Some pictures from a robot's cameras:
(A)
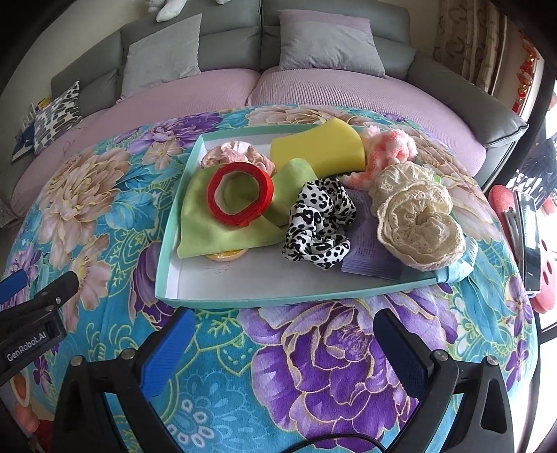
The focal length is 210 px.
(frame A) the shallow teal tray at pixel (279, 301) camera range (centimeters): 15
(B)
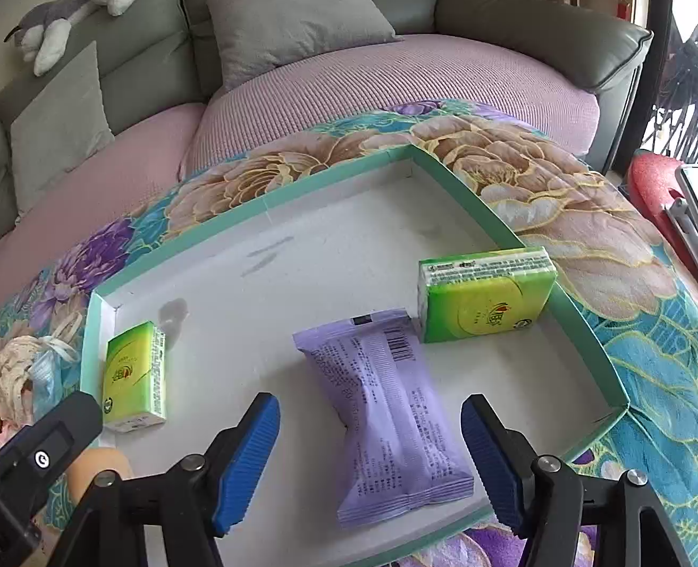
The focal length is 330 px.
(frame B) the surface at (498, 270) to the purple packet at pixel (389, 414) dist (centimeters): 8
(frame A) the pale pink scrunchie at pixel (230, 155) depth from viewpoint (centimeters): 18
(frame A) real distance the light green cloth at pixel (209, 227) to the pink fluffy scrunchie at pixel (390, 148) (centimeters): 18
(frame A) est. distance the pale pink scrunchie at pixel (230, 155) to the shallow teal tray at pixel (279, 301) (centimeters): 13
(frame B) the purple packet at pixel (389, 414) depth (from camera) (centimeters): 13
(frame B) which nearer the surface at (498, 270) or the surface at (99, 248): surface at (498, 270)
